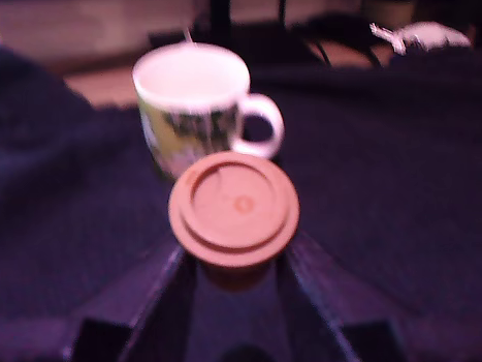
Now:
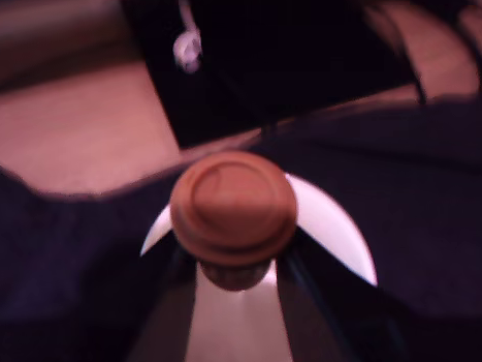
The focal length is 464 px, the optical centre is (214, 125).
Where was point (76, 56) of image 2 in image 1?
[117, 61]
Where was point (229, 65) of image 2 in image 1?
hidden
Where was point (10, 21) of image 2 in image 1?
[80, 44]
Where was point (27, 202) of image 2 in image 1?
[80, 99]
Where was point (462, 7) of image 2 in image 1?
[373, 43]
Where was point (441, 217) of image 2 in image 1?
[322, 113]
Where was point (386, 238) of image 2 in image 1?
[287, 120]
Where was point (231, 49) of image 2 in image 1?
hidden
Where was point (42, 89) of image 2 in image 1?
[94, 73]
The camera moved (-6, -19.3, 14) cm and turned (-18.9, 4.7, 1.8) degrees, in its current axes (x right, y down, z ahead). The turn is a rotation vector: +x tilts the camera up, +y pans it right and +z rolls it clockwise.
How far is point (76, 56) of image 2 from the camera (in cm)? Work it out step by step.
Same point in image 1: (117, 61)
Lens distortion: small
Corrected for the turn = (117, 61) rotated by (18.9, -4.7, -1.8) degrees = (58, -108)
Shift in y = -108 - 56 = -164 px
Pixels from centre = -108 - 125 = -233 px
Depth = (focal length · move down - pixels from centre · move ahead) / shift = (464 · (-19.3) - (-233) · 14) / (-164) = (-8955.2 - (-3262)) / (-164) = -5693.2 / (-164) = 34.7 cm
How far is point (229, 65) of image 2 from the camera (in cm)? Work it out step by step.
Same point in image 1: hidden, so can't triangulate
Depth ≈ 33.1 cm
